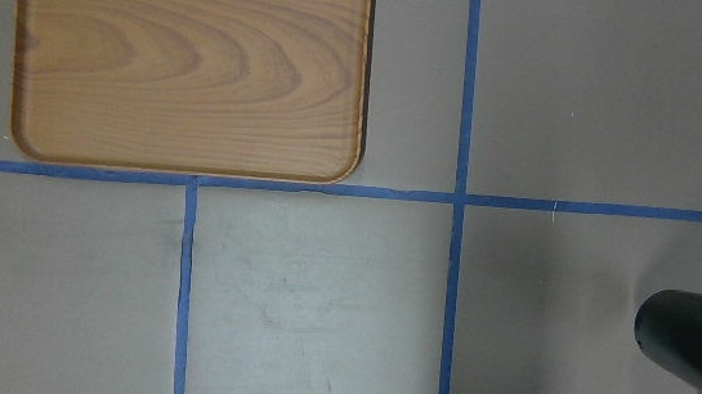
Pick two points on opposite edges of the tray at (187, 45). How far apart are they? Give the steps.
Physical size ≈ 30.9 cm
Edges: (17, 33), (367, 58)
Apparent size = √((367 − 17)² + (58 − 33)²) = 351 px
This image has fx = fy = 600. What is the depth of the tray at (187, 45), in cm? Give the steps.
Distance from the camera = focal length × physical size / apparent size = 600 × 30.9 / 351 = 52.8 cm
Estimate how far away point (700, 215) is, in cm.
54.6
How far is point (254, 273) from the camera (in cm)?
54.0
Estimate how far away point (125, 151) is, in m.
0.531
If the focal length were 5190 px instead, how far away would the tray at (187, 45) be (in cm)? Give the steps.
Distance from the camera = focal length × physical size / apparent size = 5190 × 30.9 / 351 = 456.9 cm
